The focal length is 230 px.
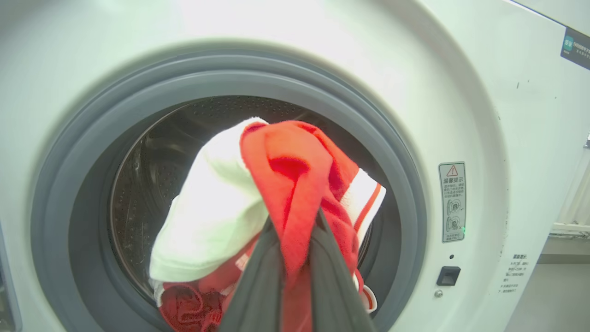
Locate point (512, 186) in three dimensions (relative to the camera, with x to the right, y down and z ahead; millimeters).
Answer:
(197, 23, 193)

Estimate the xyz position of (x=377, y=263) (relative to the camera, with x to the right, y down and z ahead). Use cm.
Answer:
(9.2, 11.5, 24.7)

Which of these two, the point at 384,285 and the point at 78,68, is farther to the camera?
the point at 384,285

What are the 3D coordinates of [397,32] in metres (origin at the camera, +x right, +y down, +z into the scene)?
(0.076, -0.096, 0.163)

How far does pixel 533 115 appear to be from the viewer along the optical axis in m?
0.184

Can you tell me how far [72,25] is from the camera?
0.442ft

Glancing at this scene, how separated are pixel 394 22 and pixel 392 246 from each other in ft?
0.657

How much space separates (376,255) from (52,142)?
1.013 feet

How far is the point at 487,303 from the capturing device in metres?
0.221

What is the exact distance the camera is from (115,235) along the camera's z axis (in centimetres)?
22.4

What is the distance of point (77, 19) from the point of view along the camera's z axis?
0.134m

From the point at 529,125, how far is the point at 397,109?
0.123m

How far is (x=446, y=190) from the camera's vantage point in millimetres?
204

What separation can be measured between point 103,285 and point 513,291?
1.366 feet

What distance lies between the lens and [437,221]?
0.211 meters

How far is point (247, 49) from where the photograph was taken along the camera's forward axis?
15.4 cm

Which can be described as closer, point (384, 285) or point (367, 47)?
point (367, 47)

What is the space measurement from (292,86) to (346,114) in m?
0.046

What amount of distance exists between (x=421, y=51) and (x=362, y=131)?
0.252 feet

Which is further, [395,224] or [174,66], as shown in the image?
[395,224]

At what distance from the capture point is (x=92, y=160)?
15.8cm
